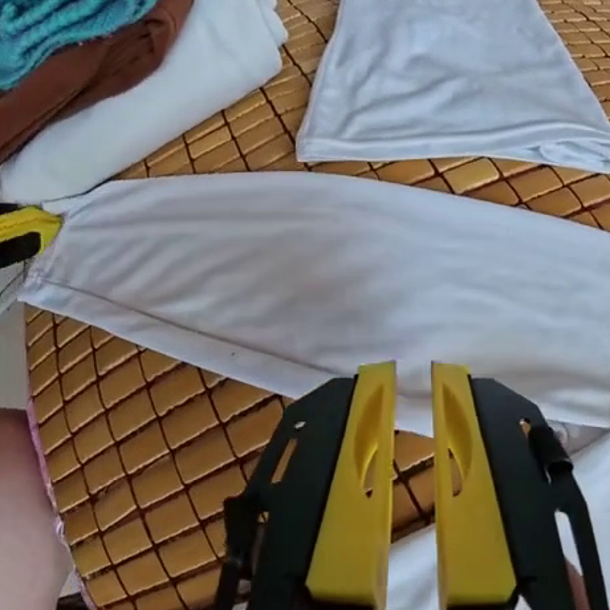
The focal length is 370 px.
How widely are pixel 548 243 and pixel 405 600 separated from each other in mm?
228

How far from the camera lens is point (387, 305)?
0.692 ft

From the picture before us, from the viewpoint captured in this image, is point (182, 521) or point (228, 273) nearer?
point (182, 521)

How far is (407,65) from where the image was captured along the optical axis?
0.868 feet

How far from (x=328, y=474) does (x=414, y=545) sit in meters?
0.125

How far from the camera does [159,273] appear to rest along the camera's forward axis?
10.35 inches

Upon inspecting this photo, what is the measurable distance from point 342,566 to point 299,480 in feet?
0.074

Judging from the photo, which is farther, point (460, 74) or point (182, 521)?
point (460, 74)

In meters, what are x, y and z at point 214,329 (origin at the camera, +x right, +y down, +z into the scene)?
(-0.057, 0.014, 0.235)

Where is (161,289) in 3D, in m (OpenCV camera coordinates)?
(-0.100, -0.013, 0.258)

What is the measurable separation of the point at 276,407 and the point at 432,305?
0.106 m

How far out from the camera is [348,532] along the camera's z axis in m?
0.062

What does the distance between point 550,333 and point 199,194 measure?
0.259 meters

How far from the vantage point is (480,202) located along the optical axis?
0.721 feet

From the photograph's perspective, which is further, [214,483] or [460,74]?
[460,74]

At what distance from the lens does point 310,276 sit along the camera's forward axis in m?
0.230

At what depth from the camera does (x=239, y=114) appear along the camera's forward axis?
30.4 centimetres

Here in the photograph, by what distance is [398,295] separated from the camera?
0.694 feet

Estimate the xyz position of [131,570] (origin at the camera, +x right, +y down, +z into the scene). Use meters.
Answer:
(-0.125, 0.160, 0.195)

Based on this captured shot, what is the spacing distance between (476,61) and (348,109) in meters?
0.119

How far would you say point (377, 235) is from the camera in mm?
228
